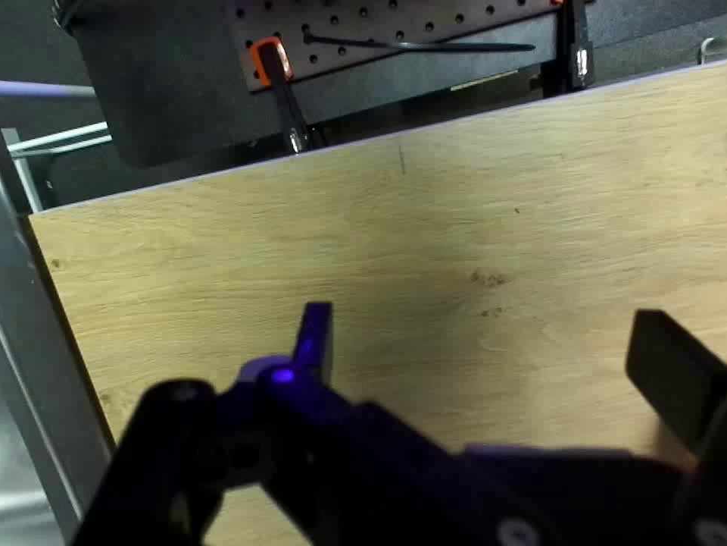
- Between the spot at pixel (458, 479) and the spot at pixel (465, 250), which is nearer the lens?
a) the spot at pixel (458, 479)
b) the spot at pixel (465, 250)
- a
- Between the spot at pixel (694, 362) and the spot at pixel (393, 362), which is nearer the lens?
a) the spot at pixel (393, 362)
b) the spot at pixel (694, 362)
- b
- Is the gap between the camera and the spot at pixel (270, 220) smaller than 100cm?
a) No
b) Yes
- b
- Estimate depth: the spot at pixel (137, 346).
a) 31.5cm
b) 46.2cm
- b
- i need the depth for the spot at pixel (129, 402)
a) 81.9cm
b) 47.8cm
c) 140.3cm
d) 27.9cm
- b
